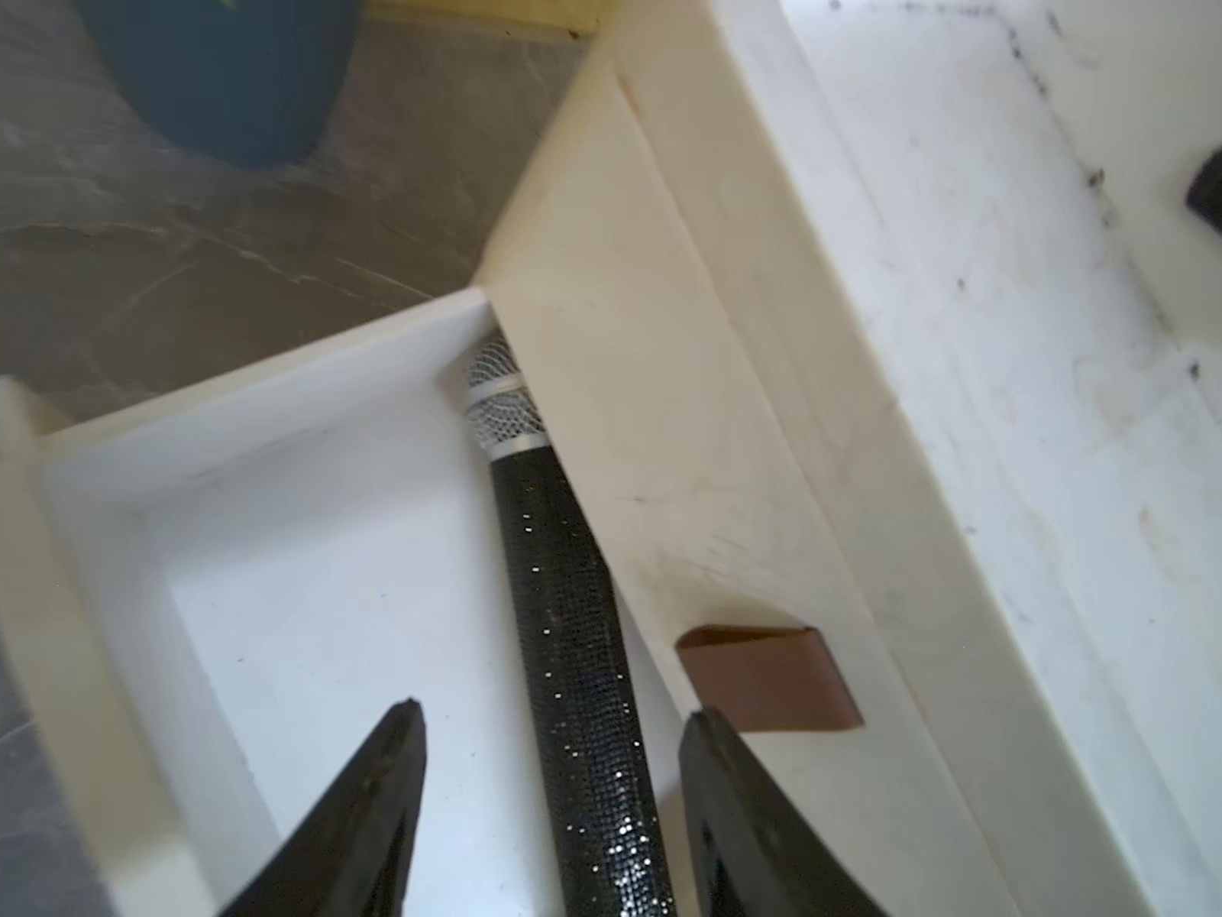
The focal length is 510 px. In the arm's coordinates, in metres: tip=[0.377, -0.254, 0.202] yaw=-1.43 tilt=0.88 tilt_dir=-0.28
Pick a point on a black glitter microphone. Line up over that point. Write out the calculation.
Black glitter microphone: pixel (562, 620)
Spot straight below the gripper: (410, 679)
Error right in the picture: about 0.042 m
Error up in the picture: about 0.019 m
Picture right, in the arm's axes = (cos(yaw), sin(yaw)) = (cos(-1.43), sin(-1.43)) = (0.140, -0.990)
Picture up, in the arm's axes = (-sin(yaw), cos(yaw)) = (0.990, 0.140)
Move = error right * picture right + error up * picture up = 0.042 * (0.140, -0.990) + 0.019 * (0.990, 0.140) = (0.025, -0.039) m
New position = tip + move = (0.377, -0.254) + (0.025, -0.039) = (0.402, -0.293) m
Distance to move = sqrt(0.025^2 + (-0.039)^2) = 0.046 m
Lined up before moving (within 0.02 m)? 0.046 >= 0.02, so no
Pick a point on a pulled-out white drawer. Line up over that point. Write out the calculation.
Pulled-out white drawer: pixel (299, 399)
Spot straight below the gripper: (410, 679)
Error right in the picture: about -0.050 m
Error up in the picture: about 0.079 m
Picture right, in the arm's axes = (cos(yaw), sin(yaw)) = (cos(-1.43), sin(-1.43)) = (0.140, -0.990)
Picture up, in the arm's axes = (-sin(yaw), cos(yaw)) = (0.990, 0.140)
Move = error right * picture right + error up * picture up = -0.050 * (0.140, -0.990) + 0.079 * (0.990, 0.140) = (0.071, 0.061) m
New position = tip + move = (0.377, -0.254) + (0.071, 0.061) = (0.448, -0.193) m
Distance to move = sqrt(0.071^2 + 0.061^2) = 0.094 m
Lined up before moving (within 0.02 m)? 0.094 >= 0.02, so no
